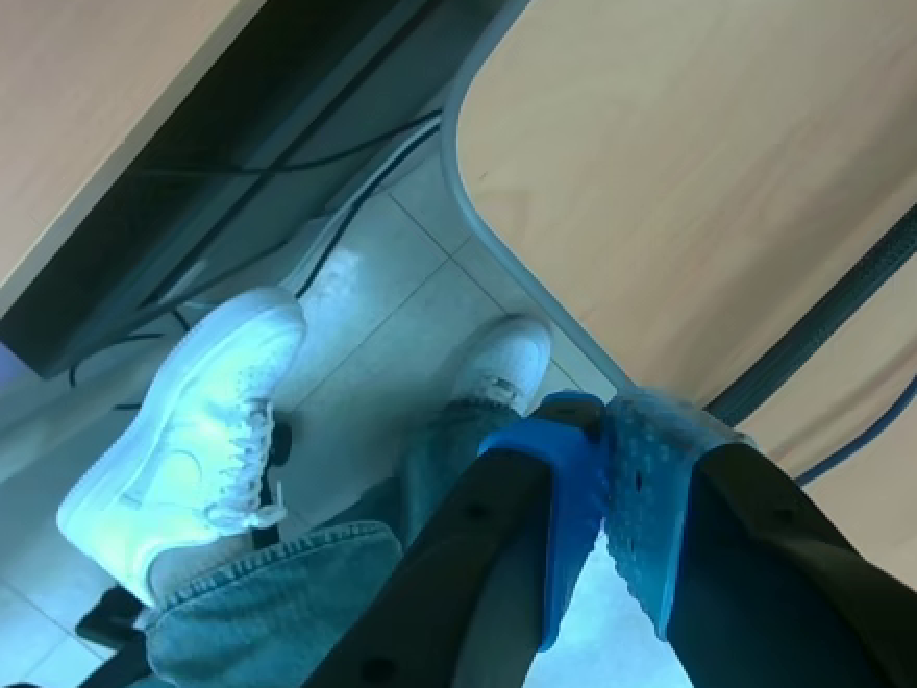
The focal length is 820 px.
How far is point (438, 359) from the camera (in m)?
1.125
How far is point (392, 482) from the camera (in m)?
0.912
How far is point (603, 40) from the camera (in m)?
0.325
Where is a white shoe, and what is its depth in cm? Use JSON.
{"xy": [176, 482], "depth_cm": 61.3}
